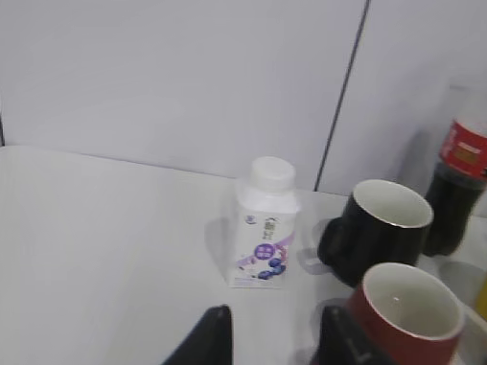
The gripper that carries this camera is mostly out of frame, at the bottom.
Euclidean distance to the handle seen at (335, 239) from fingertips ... 0.37m
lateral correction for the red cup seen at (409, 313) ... Right
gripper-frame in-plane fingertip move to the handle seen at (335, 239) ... 0.07m to the right / 0.12m down
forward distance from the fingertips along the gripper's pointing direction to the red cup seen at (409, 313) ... 0.24m
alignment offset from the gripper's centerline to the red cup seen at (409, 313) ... 0.12m to the right / 0.15m down
